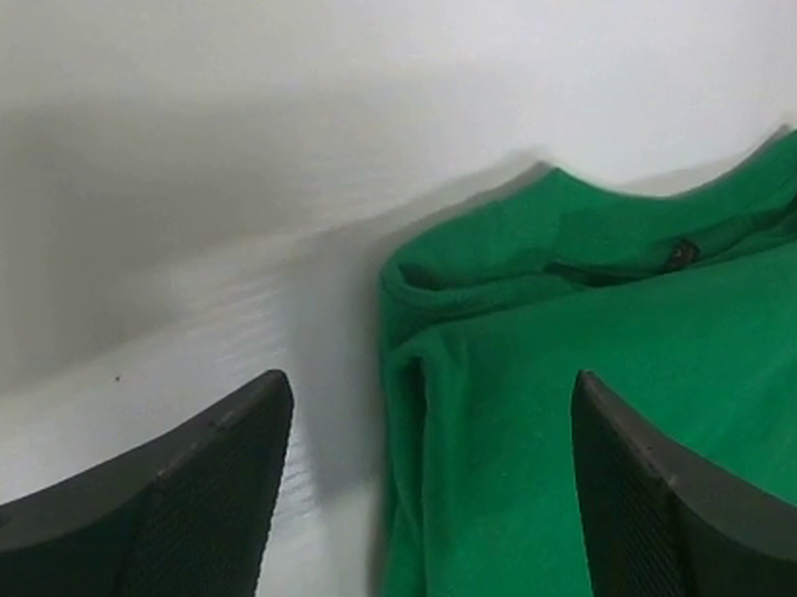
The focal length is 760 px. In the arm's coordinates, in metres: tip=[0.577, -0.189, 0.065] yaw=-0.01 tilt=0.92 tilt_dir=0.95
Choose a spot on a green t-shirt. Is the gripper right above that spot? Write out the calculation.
Green t-shirt: at (719, 301)
Going straight down, the gripper lands at: (326, 344)
Offset right in the image ≈ 0.112 m
Offset up in the image ≈ 0.004 m
Image right, in the arm's axes = (cos(yaw), sin(yaw)) = (cos(-0.01), sin(-0.01)) = (1.000, -0.010)
Image up, in the arm's axes = (-sin(yaw), cos(yaw)) = (0.010, 1.000)
Move = offset right × image right + offset up × image up = 0.112 × (1.000, -0.010) + 0.004 × (0.010, 1.000) = (0.112, 0.003) m
Target = tip + move = (0.577, -0.189) + (0.112, 0.003) = (0.689, -0.186) m
Distance to move = √(0.112² + 0.003²) = 0.112 m
Lined up (within 0.02 m)? 0.112 ≥ 0.02, so no
